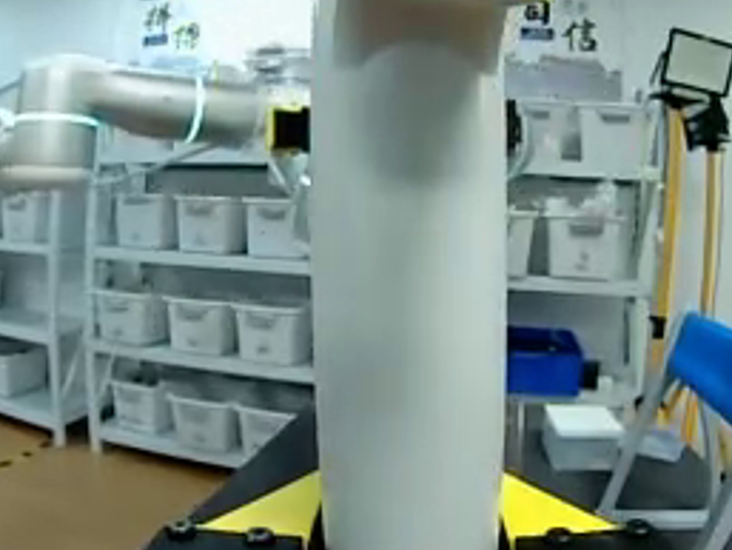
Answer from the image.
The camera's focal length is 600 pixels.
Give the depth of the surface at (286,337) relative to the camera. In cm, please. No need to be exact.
232 centimetres

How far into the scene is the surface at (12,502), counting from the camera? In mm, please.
1939 millimetres

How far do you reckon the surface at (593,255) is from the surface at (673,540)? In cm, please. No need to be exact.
154 centimetres

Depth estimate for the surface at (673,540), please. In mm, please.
583 millimetres

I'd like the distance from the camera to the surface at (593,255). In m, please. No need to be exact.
2.01 metres

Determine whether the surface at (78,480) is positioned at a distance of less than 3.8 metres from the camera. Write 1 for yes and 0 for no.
1

